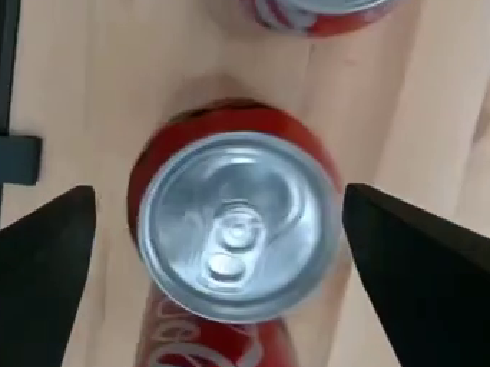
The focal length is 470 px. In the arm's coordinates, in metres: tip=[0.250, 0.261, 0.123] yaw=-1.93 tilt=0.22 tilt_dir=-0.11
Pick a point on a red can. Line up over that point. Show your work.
Red can: at (192, 346)
Where the gripper would land: (222, 185)
Error right in the picture ≈ -0.008 m
Error up in the picture ≈ -0.059 m
Picture right, in the arm's axes = (cos(yaw), sin(yaw)) = (cos(-1.93), sin(-1.93)) = (-0.352, -0.936)
Picture up, in the arm's axes = (-sin(yaw), cos(yaw)) = (0.936, -0.352)
Move = error right × picture right + error up × picture up = -0.008 × (-0.352, -0.936) + (-0.059) × (0.936, -0.352) = (-0.052, 0.028) m
Goal = tip + move = (0.250, 0.261) + (-0.052, 0.028) = (0.198, 0.289) m
Length of the move = √((-0.052)² + 0.028²) = 0.059 m
Lined up already (within 0.02 m)? 0.059 ≥ 0.02, so no
